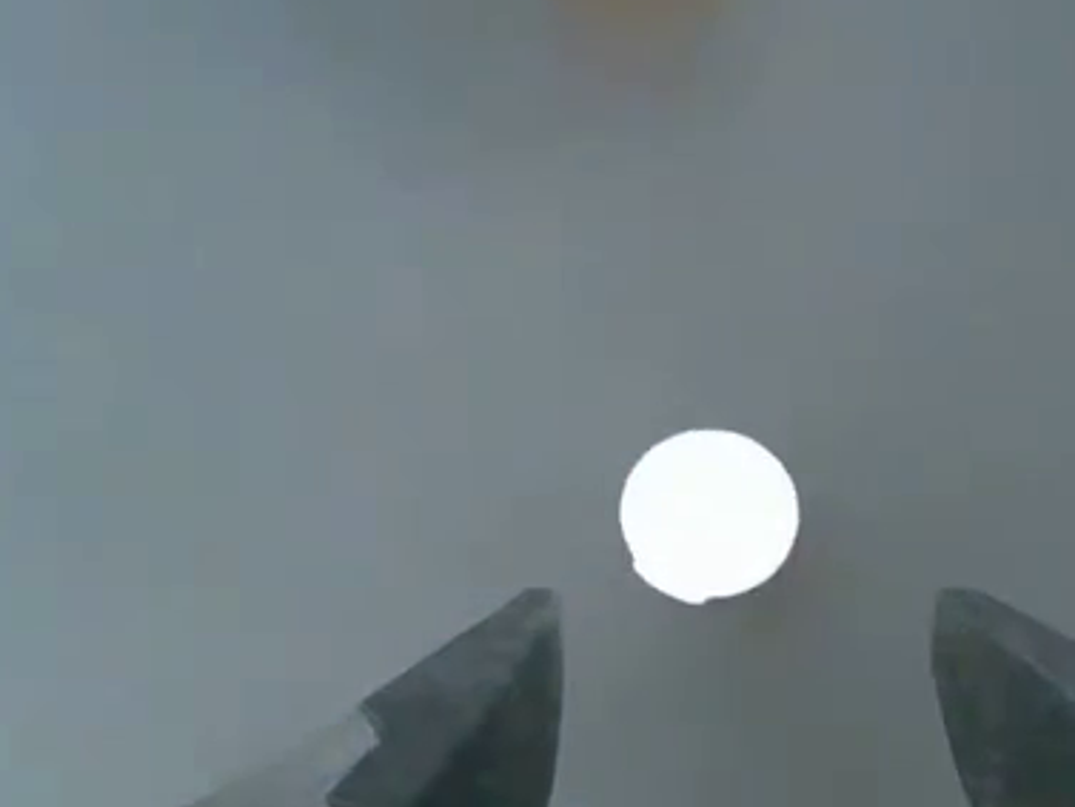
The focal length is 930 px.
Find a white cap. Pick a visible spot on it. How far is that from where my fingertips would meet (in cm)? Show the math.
Where the fingertips would meet: pixel (743, 632), depth ≈ 11.0 cm
White cap: pixel (711, 514), depth ≈ 15.0 cm
Ahead = object depth - fingertip depth = 15.0 - 11.0 = 4.0 cm
Right of the fingertips ≈ -0.1 cm
Down from the fingertips ≈ -1.2 cm
Straight-line distance = sqrt(ahead^2 + right^2 + down^2) = sqrt(4.0^2 + (-0.1)^2 + (-1.2)^2) = 4.2 cm
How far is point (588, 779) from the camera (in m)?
0.206
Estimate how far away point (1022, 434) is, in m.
0.210
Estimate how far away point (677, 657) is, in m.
0.209
